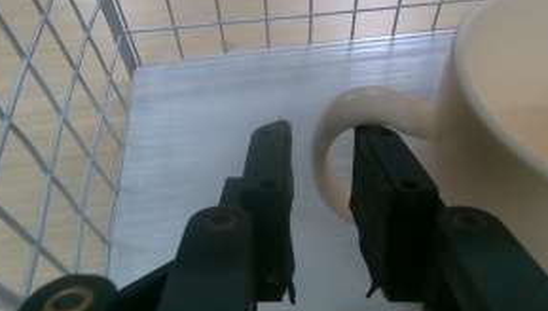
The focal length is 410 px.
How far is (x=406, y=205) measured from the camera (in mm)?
74

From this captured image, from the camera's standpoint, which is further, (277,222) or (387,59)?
(387,59)

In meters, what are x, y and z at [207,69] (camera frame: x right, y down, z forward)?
(-0.037, -0.049, 0.231)

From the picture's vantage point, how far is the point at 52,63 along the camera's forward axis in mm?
258

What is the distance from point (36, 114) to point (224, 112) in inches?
4.31

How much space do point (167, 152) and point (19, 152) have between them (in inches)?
3.30

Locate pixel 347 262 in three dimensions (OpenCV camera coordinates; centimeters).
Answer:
(2.9, 4.1, 16.2)

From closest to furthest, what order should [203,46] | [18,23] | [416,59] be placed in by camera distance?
[416,59] < [203,46] < [18,23]

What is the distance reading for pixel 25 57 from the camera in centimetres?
12.8

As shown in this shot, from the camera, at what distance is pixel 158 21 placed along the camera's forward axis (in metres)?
0.281

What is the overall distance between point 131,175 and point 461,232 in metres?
0.157

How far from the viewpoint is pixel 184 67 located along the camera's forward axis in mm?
233

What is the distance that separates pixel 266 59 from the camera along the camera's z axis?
0.236 m

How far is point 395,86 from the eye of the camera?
221mm

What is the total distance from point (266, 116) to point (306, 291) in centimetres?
9.0

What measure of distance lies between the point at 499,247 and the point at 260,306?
105 mm

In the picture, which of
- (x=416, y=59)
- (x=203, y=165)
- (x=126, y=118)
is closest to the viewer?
(x=203, y=165)

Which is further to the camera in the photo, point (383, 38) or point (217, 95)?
point (383, 38)

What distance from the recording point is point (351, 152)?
0.639 ft

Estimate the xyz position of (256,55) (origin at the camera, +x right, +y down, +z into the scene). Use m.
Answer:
(-0.010, -0.059, 0.238)

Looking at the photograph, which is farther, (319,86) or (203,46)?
(203,46)

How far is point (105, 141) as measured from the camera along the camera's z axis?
0.212 m

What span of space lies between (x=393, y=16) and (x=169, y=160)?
7.02 inches
